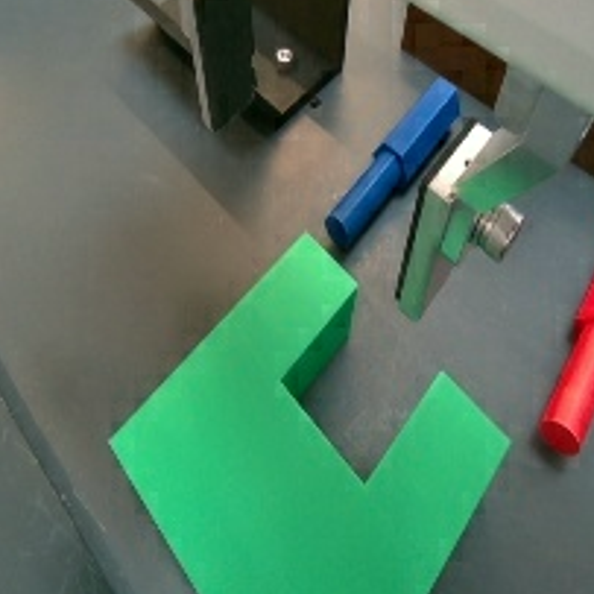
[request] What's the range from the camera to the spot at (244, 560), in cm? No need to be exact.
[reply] Somewhere near 14 cm.
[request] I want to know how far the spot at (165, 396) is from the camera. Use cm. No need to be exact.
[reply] 16 cm or so.
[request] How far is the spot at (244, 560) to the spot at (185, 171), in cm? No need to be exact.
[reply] Approximately 16 cm.
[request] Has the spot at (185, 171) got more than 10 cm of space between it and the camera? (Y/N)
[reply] Y
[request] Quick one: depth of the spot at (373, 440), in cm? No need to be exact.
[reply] Roughly 19 cm.
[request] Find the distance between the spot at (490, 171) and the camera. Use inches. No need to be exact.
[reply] Roughly 4 in from the viewpoint.
